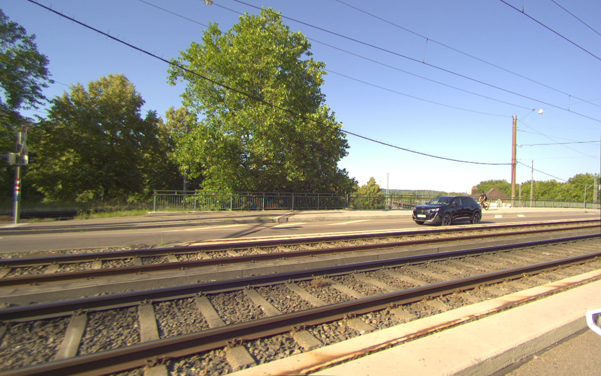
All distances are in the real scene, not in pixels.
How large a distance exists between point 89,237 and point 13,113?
21.6 m

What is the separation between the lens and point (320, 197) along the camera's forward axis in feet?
87.8

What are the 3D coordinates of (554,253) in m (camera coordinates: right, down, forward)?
(6.22, 1.50, 7.63)

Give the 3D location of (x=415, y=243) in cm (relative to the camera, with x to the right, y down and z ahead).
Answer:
(314, 142, 861)

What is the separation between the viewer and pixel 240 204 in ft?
67.4

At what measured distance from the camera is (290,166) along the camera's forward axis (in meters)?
20.4

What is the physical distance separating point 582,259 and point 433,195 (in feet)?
81.5

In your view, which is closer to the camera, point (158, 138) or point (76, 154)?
point (76, 154)

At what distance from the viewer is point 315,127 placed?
21.5 meters

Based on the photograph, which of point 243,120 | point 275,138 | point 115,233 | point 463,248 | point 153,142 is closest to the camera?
point 463,248

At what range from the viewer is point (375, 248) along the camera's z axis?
22.8 ft

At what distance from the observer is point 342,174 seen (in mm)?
22879

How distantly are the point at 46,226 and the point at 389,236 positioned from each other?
39.5 feet

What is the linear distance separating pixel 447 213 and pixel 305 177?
393 inches

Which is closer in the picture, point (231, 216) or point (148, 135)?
point (231, 216)

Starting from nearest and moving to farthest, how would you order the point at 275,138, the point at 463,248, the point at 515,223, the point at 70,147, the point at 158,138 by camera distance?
1. the point at 463,248
2. the point at 515,223
3. the point at 275,138
4. the point at 70,147
5. the point at 158,138

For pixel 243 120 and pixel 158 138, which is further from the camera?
pixel 158 138

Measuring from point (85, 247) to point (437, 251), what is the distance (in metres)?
7.97

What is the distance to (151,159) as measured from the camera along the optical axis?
3459 cm

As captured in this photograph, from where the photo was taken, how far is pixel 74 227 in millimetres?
11357

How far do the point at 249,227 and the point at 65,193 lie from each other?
22.1 meters

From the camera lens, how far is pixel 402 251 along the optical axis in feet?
23.0

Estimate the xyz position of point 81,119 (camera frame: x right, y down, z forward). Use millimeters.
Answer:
(-17970, -5518, 25061)
